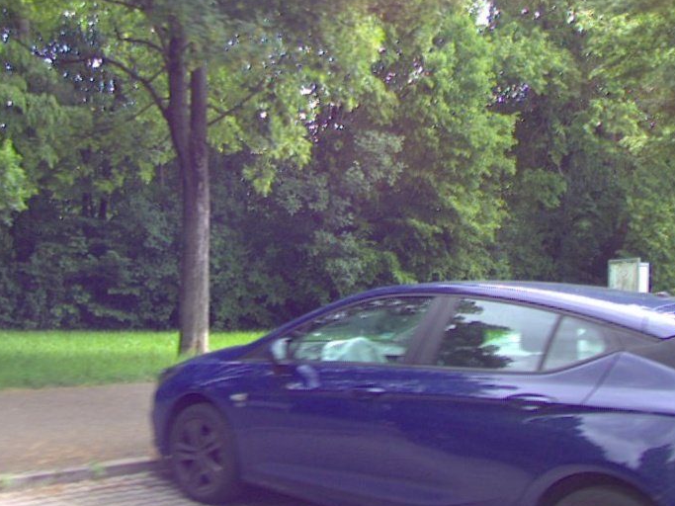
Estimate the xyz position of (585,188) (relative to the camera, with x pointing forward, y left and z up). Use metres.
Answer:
(36.94, -8.60, 2.17)

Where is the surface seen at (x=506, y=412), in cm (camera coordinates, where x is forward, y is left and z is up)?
(478, -78, -73)

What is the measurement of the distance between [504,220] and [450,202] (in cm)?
528

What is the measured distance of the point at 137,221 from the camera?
28537 millimetres

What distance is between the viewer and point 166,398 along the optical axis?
6437 millimetres

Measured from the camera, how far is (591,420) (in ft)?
14.8

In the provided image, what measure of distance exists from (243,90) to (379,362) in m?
11.8

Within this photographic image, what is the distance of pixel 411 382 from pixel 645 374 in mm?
1152

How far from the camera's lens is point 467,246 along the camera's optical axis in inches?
1239

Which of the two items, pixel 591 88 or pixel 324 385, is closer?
pixel 324 385

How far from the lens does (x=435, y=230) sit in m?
32.4

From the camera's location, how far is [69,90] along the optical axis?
1058 inches

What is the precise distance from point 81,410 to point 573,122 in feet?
92.2

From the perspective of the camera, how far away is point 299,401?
5.58m

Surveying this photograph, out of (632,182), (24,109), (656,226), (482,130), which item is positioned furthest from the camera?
(632,182)

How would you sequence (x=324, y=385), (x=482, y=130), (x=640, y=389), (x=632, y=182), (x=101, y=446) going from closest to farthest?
(x=640, y=389), (x=324, y=385), (x=101, y=446), (x=482, y=130), (x=632, y=182)

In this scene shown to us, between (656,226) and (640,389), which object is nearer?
(640,389)

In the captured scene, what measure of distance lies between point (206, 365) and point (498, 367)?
81.9 inches

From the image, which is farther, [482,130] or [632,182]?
[632,182]

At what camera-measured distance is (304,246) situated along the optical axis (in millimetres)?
34710

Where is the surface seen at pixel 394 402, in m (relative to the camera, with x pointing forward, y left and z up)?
(5.19, -0.29, -0.75)

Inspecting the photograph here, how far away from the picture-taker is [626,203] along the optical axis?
37.0 m

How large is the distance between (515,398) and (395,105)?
81.6 feet
